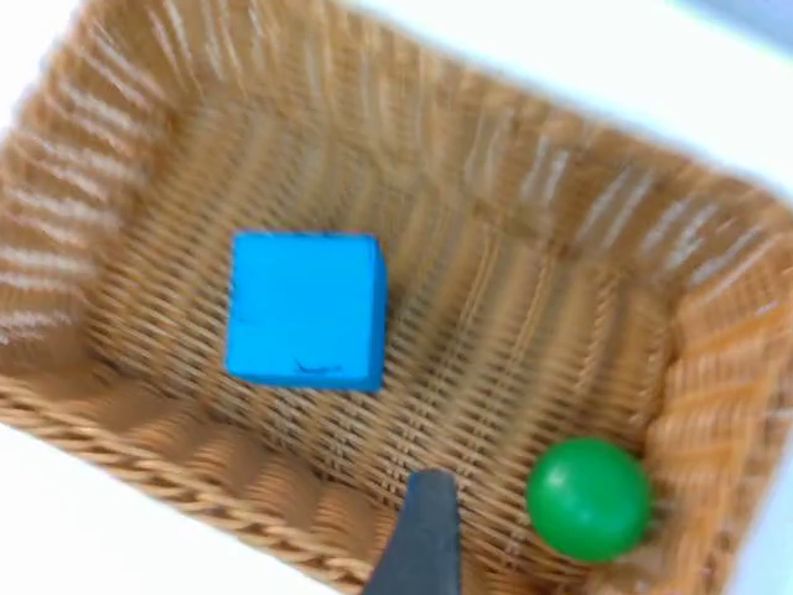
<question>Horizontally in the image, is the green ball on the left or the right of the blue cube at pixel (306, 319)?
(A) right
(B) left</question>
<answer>A</answer>
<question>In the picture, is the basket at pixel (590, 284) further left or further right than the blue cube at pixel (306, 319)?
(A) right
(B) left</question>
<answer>A</answer>
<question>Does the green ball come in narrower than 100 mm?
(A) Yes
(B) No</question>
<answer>A</answer>
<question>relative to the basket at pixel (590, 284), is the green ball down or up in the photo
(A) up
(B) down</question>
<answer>B</answer>
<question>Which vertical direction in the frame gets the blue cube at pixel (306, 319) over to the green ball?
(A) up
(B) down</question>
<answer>B</answer>
